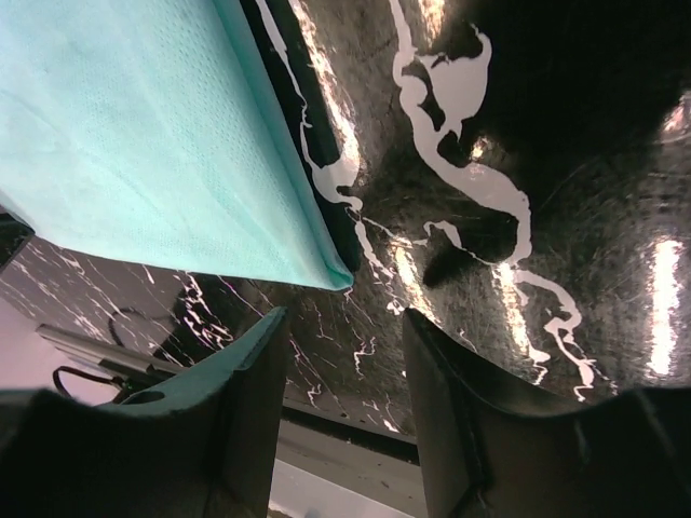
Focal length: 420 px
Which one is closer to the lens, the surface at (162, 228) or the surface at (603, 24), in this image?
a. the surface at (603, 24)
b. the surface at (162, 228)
a. the surface at (603, 24)
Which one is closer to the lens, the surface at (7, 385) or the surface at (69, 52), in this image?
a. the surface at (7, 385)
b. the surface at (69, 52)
b. the surface at (69, 52)
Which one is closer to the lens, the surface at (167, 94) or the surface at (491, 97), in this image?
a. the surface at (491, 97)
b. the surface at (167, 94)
a. the surface at (491, 97)
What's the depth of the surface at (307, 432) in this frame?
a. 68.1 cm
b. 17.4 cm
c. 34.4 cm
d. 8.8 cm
c. 34.4 cm
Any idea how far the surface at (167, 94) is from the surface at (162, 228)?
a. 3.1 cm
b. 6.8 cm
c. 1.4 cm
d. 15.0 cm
b. 6.8 cm
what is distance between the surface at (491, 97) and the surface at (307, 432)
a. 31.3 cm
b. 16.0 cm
a. 31.3 cm
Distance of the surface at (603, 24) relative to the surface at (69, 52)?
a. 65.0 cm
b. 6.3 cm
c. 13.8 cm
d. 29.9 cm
c. 13.8 cm
